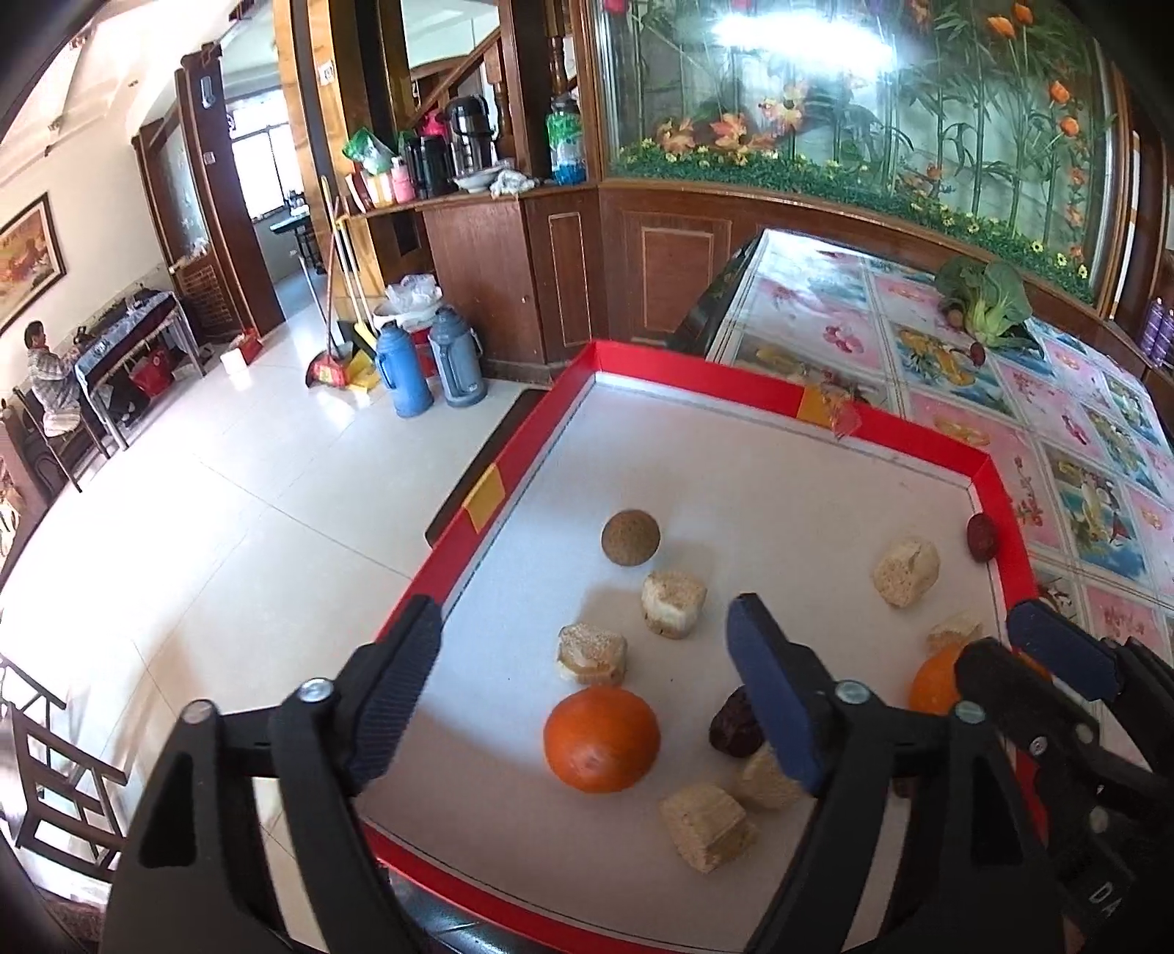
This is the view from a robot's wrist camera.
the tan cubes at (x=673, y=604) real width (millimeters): 22
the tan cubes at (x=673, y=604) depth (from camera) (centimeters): 15
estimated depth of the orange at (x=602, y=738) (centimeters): 11
